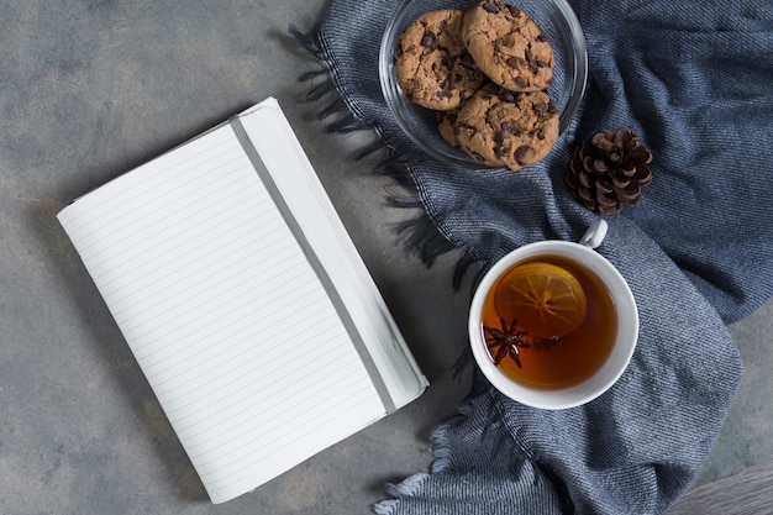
**how far the open notebook @ (243, 301) from the elastic band on notebook @ (313, 262)
Measure in cm. Format: JSON**
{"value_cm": 5.0}

**I want to know how far the pine cone @ (609, 171) is from the white ceramic cup @ (619, 340). Measure in cm. Format: JSON**
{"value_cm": 10.2}

**i need the depth for the star anise @ (505, 341)
Measure in cm. Format: JSON**
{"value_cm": 68.1}

**Estimate the distance between the camera and the pine cone. Measure in cm. Format: JSON**
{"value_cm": 68.9}

**how far the star anise @ (505, 341) from the chocolate chip cookie @ (508, 127)
Measure in cm. Format: JSON**
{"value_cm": 12.7}

**If you stretched a string from the spot at (660, 297) straight to the spot at (435, 399), how long would it be (cm)? Format: JSON**
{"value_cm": 16.0}

**Are the camera and the elastic band on notebook @ (313, 262) more than 150 centimeters apart? Format: JSON**
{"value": false}

